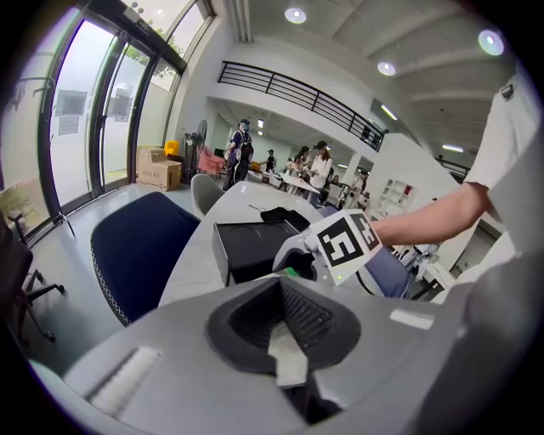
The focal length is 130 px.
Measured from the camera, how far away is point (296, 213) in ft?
2.213

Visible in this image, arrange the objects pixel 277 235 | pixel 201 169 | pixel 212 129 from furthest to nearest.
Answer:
1. pixel 212 129
2. pixel 201 169
3. pixel 277 235

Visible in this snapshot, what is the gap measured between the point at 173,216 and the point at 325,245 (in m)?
0.470

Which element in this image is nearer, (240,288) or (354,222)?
(240,288)

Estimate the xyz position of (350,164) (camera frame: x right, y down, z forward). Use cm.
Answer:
(257.0, -176.6, 377.7)

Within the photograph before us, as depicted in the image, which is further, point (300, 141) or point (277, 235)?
point (300, 141)

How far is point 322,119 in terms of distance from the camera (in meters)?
3.027

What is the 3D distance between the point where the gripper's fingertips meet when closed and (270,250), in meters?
0.187

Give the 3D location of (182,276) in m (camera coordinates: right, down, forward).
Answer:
(-0.194, 0.127, 0.221)

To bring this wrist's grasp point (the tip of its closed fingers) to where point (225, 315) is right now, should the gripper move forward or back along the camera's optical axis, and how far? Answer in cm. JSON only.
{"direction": "back", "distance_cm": 5.6}

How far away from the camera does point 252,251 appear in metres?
0.273

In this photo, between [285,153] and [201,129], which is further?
[285,153]

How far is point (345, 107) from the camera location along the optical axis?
9.519ft

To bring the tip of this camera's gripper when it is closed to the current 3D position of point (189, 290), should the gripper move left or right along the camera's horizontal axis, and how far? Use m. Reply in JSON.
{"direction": "left", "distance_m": 0.176}

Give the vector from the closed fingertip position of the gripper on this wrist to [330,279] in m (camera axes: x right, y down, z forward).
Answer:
(0.081, 0.049, 0.073)

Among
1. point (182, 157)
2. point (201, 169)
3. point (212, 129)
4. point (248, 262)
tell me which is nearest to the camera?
point (248, 262)

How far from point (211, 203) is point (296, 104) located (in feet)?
12.409

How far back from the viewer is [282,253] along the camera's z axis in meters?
0.254

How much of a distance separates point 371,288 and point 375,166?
478.7 centimetres

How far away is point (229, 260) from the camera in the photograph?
22.2 centimetres

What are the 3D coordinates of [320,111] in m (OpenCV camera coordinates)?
(1.352, -3.067, 2.993)

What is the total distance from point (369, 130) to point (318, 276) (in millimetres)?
5384

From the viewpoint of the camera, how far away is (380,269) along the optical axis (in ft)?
1.447

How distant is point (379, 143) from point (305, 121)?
2.913m

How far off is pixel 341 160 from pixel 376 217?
2568mm

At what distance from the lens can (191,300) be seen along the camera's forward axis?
0.063m

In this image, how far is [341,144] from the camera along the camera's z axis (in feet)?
11.338
